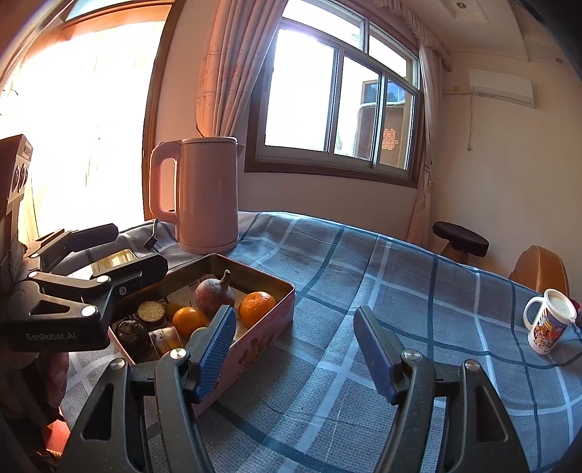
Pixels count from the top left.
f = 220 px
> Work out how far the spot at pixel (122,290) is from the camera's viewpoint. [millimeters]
The depth is 91 mm.
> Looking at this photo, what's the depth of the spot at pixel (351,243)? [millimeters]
437 mm, roughly.
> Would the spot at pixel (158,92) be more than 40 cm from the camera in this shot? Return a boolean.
true
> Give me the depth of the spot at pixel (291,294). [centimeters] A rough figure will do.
Maybe 26 cm.
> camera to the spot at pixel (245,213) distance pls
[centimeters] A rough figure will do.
Approximately 58 cm.
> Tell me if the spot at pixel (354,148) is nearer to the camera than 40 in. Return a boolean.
false
